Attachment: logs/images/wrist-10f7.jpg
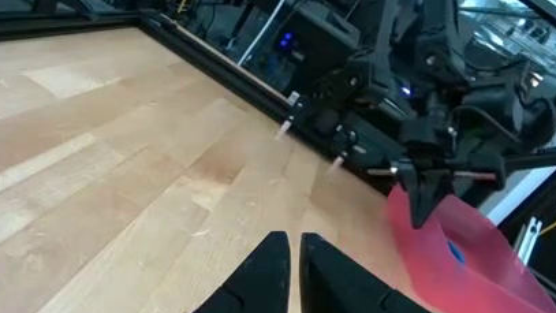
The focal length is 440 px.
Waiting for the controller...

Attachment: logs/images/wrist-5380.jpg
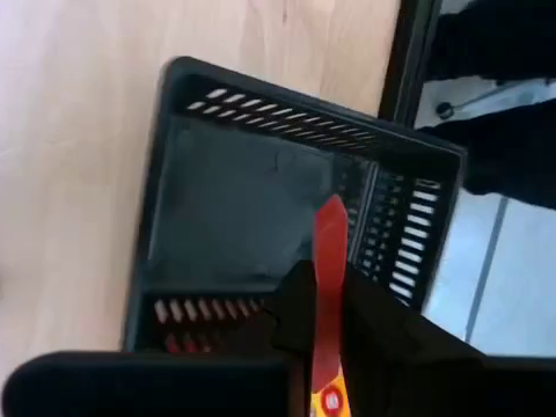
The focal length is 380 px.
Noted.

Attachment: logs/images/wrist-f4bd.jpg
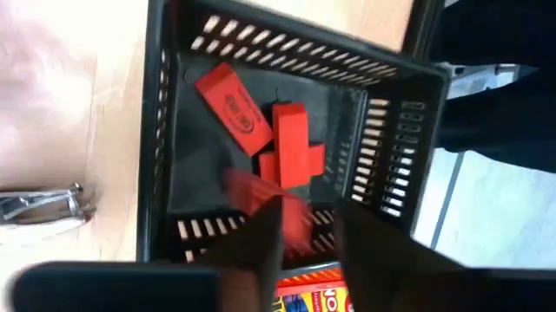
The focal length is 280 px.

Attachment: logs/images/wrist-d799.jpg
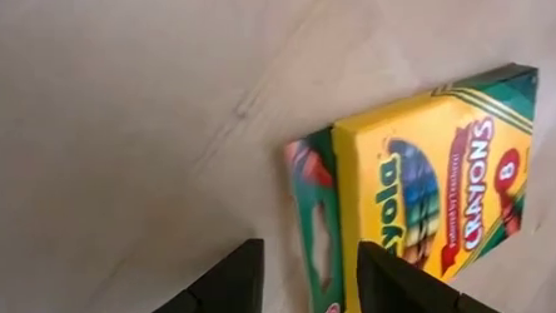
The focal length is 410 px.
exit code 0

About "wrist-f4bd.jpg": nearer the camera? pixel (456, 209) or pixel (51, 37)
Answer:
pixel (51, 37)
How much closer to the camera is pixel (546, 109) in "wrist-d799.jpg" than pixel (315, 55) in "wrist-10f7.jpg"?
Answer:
96.2 cm
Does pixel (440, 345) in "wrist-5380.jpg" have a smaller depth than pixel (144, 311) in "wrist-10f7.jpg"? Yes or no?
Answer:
yes
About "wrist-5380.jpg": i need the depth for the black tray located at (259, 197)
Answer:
19.9 cm
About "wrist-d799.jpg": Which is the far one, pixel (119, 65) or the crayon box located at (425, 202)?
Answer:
the crayon box located at (425, 202)
